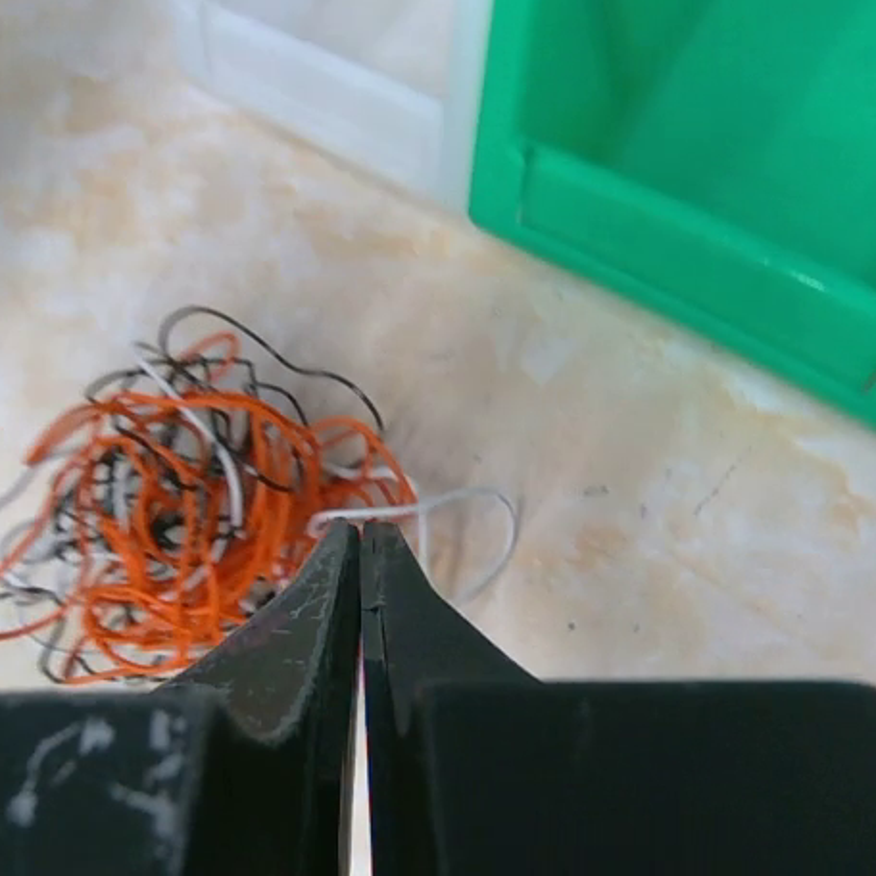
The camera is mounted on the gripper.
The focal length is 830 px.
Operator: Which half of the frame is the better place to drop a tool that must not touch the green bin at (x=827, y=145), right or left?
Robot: Left
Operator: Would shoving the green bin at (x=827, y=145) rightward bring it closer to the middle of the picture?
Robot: No
